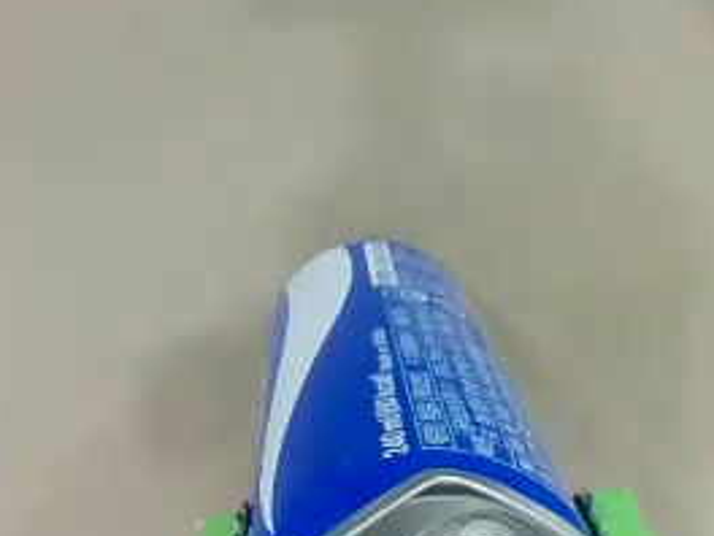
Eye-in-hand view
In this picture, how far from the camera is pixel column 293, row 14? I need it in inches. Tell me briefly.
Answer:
9.8 in from the camera.
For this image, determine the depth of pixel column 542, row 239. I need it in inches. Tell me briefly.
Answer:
That's 10.2 in.
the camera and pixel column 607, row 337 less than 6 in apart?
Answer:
nope
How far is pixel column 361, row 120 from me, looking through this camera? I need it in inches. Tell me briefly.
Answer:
That's 10.0 in.
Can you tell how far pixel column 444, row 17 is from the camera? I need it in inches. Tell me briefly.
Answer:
I'd say 9.9 in.
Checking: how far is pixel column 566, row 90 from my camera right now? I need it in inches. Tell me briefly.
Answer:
10.0 in.
